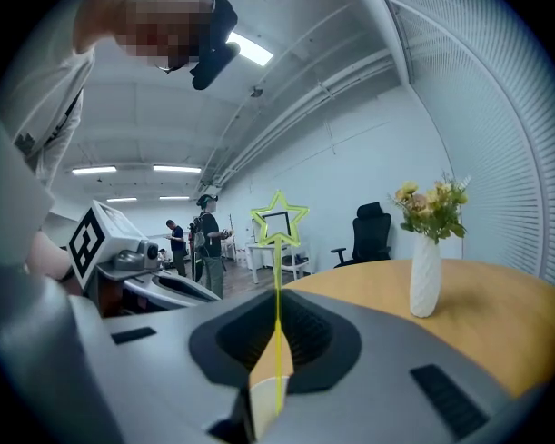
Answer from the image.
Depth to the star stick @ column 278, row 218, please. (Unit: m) about 2.23 m
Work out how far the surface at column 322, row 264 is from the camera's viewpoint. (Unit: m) about 2.34 m
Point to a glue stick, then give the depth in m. not in this picture
